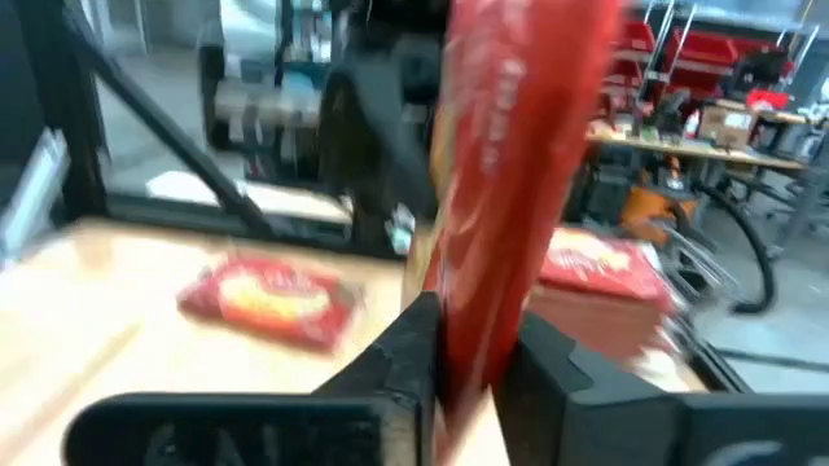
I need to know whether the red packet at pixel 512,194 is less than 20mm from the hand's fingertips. No
